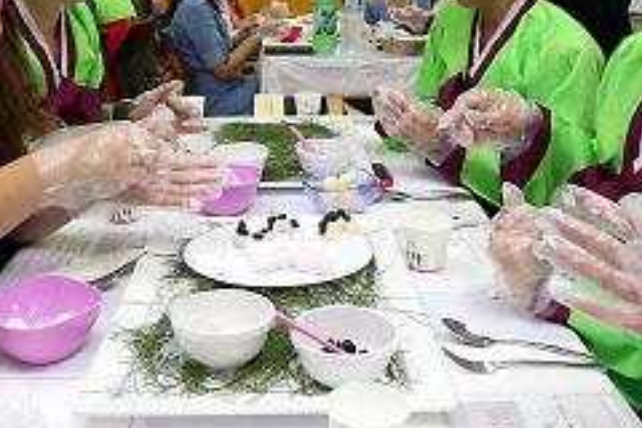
Operator: If you measured straight from the metal spoon at pixel (506, 341) to the pink plastic bowl at pixel (38, 316) with a ruler, what would you get?
Robot: 47.4 cm
